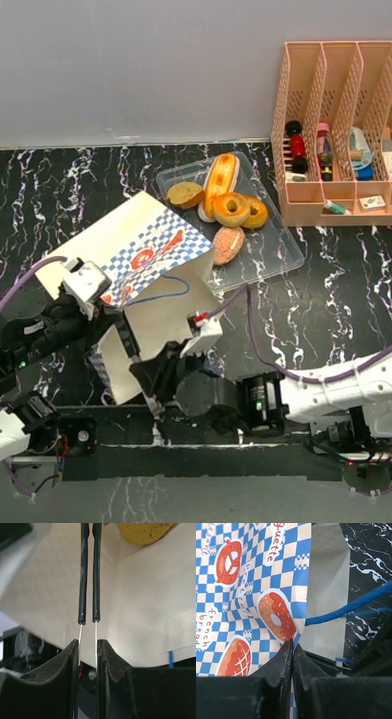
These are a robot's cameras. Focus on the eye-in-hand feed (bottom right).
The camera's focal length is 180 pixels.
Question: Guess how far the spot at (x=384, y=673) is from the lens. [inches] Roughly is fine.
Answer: roughly 7 inches

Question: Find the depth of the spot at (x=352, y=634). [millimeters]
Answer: roughly 381 millimeters

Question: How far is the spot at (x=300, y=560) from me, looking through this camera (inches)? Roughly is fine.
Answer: roughly 5 inches

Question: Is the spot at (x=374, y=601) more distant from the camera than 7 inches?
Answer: yes

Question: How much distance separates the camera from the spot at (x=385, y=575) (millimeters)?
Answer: roughly 429 millimeters

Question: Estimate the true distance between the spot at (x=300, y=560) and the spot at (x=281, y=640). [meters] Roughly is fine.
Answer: roughly 0.06 meters

